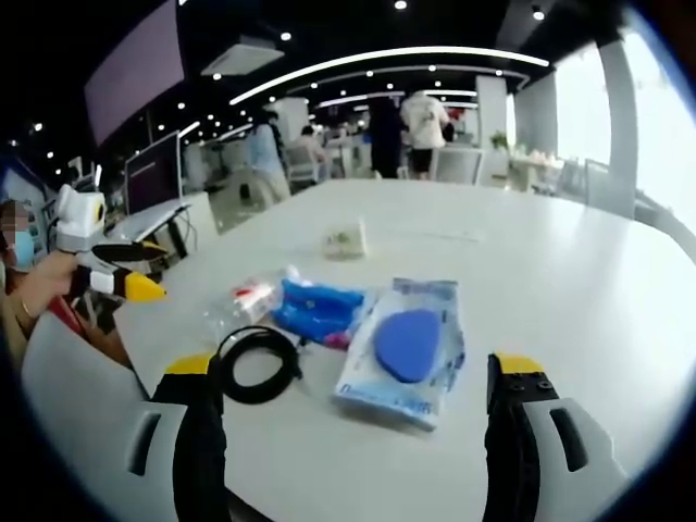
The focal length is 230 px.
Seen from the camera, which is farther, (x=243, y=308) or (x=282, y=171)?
(x=282, y=171)

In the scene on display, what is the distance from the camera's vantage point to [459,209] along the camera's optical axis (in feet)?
2.126

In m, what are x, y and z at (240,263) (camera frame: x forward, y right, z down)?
(0.484, -0.255, 0.016)

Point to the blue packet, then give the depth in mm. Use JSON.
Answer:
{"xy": [318, 308], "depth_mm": 310}

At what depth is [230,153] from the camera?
468.2 cm

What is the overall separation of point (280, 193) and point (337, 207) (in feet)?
7.680

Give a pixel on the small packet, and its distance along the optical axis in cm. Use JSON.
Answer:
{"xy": [344, 239], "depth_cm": 42.7}

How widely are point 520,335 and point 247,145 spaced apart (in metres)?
3.211

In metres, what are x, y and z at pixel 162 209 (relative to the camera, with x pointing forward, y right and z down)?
(0.515, -0.578, -0.144)

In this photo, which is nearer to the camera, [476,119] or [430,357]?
[430,357]

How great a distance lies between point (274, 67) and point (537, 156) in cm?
453.8

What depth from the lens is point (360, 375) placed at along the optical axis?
215mm

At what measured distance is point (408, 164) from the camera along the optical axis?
2.573m

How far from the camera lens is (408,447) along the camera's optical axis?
0.149 m

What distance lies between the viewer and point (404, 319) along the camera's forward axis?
0.279 meters

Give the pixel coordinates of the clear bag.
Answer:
[252,300]

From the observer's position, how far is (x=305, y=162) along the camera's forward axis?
2814mm

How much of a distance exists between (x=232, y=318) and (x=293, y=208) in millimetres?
571

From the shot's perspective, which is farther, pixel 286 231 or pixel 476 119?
pixel 476 119

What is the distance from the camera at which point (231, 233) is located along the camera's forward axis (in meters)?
0.674
